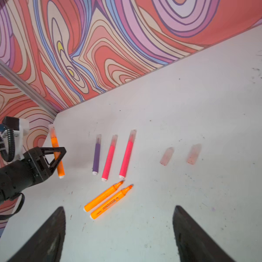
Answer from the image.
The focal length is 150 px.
Q1. Compute the lateral displacement of the pink pens located at (x=109, y=158) from the center of the fingertips. Measure in mm. Roughly is fine. Answer in JSON. Count right as positive.
A1. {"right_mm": -17}

Q2. Work out how far the pink pens located at (x=109, y=158) is from the camera's viewpoint. Measure in mm. Roughly is fine. Answer in JSON.
A2. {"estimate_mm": 420}

Q3. How close are the fingertips to the purple pen located at (x=96, y=156), distance-wise, in mm? Roughly is fine. Answer in JSON.
A3. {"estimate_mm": 364}

